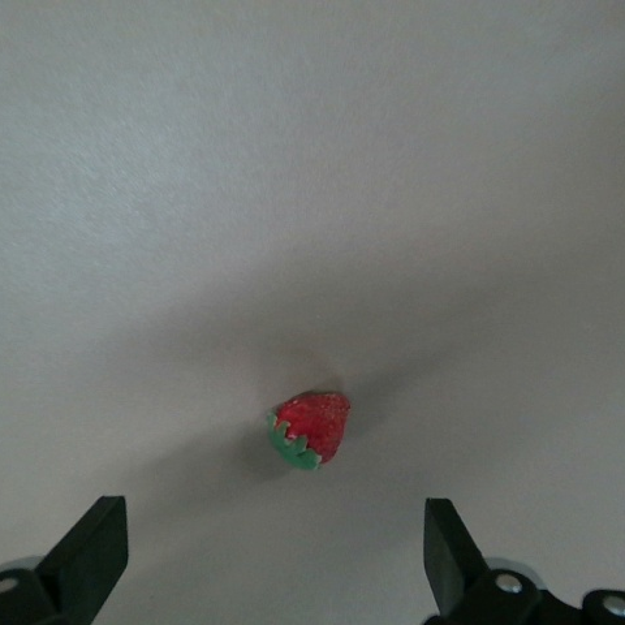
need to line the fingers up with the strawberry, which way, left or right?
right
